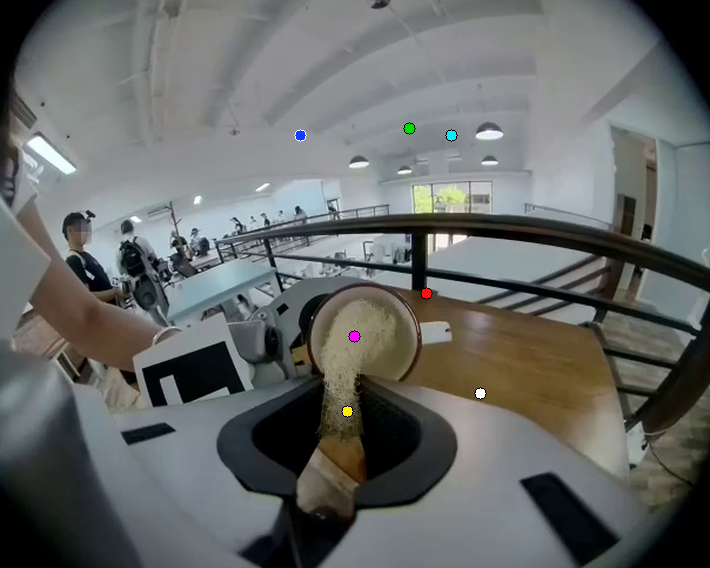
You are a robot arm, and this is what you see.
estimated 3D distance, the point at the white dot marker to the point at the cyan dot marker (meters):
6.03
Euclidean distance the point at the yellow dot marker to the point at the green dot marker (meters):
5.74
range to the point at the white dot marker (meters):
0.28
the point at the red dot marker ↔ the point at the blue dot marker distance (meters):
4.91
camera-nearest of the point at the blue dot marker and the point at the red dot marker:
point at the red dot marker
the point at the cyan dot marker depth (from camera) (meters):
3.76
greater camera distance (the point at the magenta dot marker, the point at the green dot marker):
point at the green dot marker
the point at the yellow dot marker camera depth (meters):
0.09
